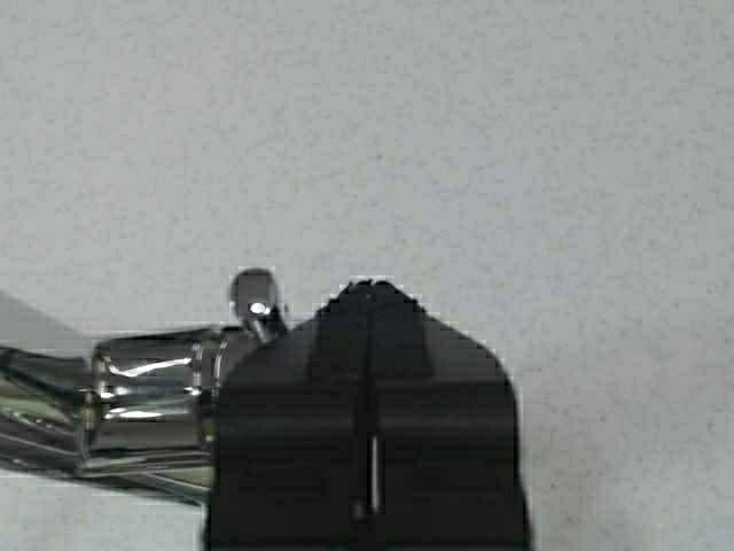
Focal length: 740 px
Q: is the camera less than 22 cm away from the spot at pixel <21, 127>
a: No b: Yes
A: a
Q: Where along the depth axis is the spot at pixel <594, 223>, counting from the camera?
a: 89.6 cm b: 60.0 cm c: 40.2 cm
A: c
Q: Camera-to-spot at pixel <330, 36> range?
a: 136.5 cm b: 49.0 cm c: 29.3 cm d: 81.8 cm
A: b
